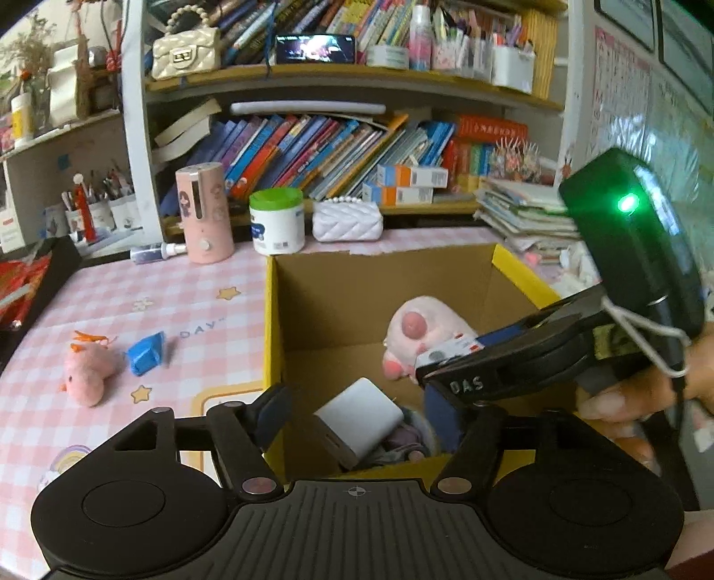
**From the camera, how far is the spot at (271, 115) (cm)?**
56.6 centimetres.

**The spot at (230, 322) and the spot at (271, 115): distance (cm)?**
43.2 centimetres.

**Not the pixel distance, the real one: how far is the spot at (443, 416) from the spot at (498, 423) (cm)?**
2.7 centimetres.

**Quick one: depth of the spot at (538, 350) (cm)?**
13.5 centimetres.

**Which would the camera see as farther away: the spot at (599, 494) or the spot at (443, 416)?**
The spot at (443, 416).

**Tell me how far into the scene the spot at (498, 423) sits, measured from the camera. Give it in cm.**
8.7 centimetres.

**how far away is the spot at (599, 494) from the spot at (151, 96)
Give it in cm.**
72.9 centimetres.

